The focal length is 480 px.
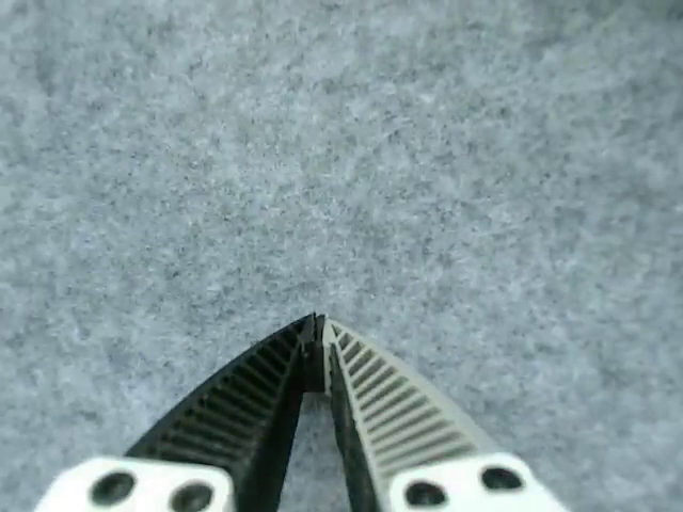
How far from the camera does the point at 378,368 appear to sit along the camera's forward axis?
0.102 metres

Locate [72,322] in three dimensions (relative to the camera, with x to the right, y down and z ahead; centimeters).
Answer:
(-7.6, 1.9, 13.6)

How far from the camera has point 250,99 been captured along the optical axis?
0.390ft

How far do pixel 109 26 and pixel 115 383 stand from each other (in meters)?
0.095

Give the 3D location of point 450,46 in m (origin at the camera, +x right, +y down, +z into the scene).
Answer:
(0.025, -0.047, 0.109)

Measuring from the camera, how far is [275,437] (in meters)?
0.093

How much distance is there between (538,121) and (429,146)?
0.079 ft

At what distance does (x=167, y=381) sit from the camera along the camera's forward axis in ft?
0.433

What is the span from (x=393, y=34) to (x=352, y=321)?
69mm

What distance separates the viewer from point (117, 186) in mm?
128

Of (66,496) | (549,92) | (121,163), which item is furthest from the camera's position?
(121,163)

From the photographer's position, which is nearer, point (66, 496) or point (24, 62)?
point (66, 496)

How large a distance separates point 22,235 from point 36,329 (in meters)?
0.027

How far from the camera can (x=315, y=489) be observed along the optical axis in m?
0.128

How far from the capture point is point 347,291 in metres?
0.120

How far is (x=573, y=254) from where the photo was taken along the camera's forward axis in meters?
0.109

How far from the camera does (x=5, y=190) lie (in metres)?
0.134

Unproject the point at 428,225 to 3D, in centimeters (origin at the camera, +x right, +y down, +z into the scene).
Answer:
(2.1, -0.7, 11.5)

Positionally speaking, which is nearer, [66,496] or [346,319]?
[66,496]

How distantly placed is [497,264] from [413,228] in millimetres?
21

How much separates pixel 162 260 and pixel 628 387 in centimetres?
11.8

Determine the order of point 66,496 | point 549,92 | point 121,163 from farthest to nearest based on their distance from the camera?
point 121,163 → point 549,92 → point 66,496

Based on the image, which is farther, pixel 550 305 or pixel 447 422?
pixel 550 305
